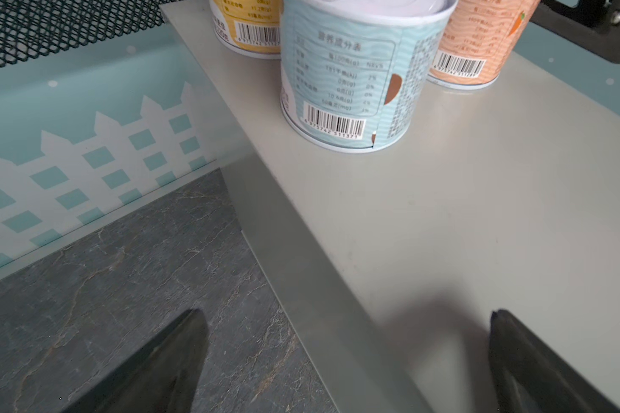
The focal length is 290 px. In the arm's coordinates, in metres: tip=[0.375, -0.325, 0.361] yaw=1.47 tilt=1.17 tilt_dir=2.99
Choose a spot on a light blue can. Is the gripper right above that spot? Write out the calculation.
Light blue can: pixel (359, 51)
Where the gripper would land: (314, 399)
Error right in the image ≈ 0.002 m
Error up in the image ≈ 0.077 m
Image right, in the arm's axes = (cos(yaw), sin(yaw)) = (cos(1.47), sin(1.47)) = (0.101, 0.995)
Image up, in the arm's axes = (-sin(yaw), cos(yaw)) = (-0.995, 0.101)
Move = error right × image right + error up × image up = 0.002 × (0.101, 0.995) + 0.077 × (-0.995, 0.101) = (-0.076, 0.010) m
New position = tip + move = (0.375, -0.325) + (-0.076, 0.010) = (0.299, -0.315) m
Distance to move = √((-0.076)² + 0.010²) = 0.077 m
Lined up (within 0.02 m)? 0.077 ≥ 0.02, so no
